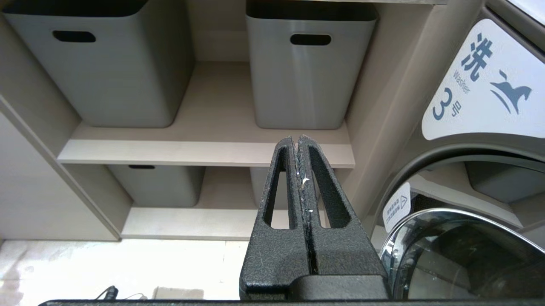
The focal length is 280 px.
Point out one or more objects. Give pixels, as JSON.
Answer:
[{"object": "washer door", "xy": [464, 251]}]

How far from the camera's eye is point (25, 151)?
1.974 feet

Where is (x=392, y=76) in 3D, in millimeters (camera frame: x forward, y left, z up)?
(460, -192, 125)

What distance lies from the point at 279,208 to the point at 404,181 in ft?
2.095

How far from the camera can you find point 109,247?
3.126 feet

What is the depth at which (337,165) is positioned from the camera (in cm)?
67.2

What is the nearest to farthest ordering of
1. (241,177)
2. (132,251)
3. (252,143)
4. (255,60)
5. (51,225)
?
(255,60) → (252,143) → (51,225) → (132,251) → (241,177)

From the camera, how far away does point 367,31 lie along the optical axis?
520mm

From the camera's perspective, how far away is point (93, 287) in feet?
2.842

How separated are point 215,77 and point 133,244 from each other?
2.117 ft

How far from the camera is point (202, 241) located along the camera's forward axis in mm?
981

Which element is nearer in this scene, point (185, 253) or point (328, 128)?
point (328, 128)

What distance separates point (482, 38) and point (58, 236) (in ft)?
3.882

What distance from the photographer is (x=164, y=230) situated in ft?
3.175

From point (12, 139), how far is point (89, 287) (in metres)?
0.544

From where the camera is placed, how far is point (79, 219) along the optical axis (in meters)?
0.829

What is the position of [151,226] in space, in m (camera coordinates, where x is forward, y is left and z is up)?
(0.974, 0.442, -0.264)

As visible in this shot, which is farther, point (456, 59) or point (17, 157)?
point (17, 157)
